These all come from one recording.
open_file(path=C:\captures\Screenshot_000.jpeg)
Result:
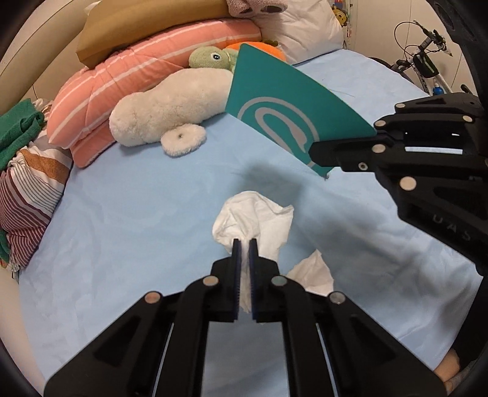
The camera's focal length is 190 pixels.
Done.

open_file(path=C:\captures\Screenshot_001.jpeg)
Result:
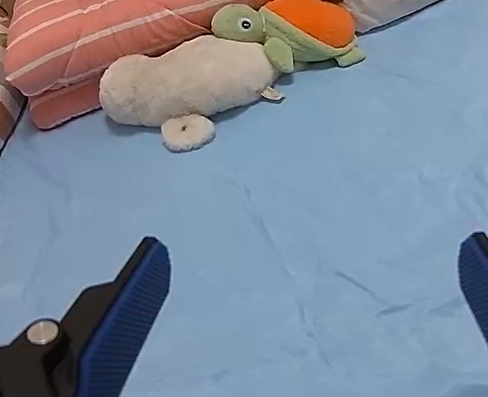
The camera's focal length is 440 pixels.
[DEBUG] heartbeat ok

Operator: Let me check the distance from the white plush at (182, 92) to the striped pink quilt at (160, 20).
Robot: 151 millimetres
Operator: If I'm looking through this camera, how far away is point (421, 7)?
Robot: 781 millimetres
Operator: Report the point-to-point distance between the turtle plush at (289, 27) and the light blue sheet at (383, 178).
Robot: 308 millimetres
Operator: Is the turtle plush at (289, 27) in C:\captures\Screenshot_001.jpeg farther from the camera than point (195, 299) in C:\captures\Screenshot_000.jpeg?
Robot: yes
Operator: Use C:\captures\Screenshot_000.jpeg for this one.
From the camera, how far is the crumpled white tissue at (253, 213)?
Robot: 134 millimetres
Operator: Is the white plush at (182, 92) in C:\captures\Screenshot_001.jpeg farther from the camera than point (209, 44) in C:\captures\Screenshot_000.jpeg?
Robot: yes
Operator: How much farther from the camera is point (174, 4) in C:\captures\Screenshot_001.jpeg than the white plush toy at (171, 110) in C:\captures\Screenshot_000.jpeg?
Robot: 411 millimetres
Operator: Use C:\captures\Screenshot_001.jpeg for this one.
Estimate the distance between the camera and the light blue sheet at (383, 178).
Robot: 540 millimetres
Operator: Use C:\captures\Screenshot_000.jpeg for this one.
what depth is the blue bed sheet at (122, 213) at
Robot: 266 millimetres
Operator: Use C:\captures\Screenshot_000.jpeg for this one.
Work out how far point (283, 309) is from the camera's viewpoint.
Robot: 64 millimetres
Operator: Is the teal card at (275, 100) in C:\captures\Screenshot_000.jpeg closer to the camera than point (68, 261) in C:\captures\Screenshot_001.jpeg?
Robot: yes
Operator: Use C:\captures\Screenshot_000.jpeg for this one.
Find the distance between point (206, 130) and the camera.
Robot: 333 millimetres
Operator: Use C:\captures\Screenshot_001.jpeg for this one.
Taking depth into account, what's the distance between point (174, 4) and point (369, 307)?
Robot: 565 millimetres
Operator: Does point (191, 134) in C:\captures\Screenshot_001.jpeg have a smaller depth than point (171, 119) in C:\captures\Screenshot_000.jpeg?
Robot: no
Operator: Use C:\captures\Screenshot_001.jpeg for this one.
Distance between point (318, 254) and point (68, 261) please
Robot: 332 millimetres
